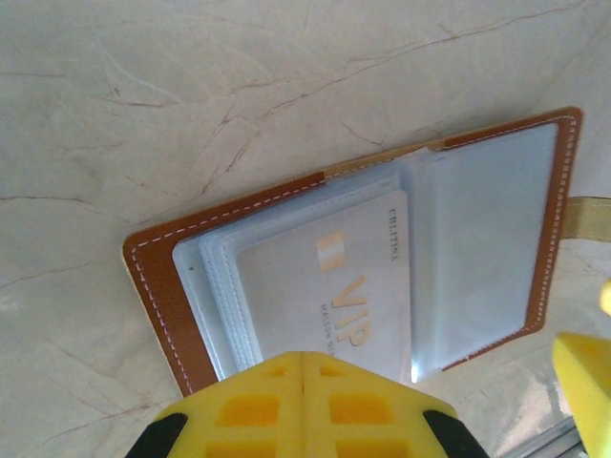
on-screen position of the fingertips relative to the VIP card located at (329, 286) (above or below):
below
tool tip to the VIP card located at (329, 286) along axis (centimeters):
2.6
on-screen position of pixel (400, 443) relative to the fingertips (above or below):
below
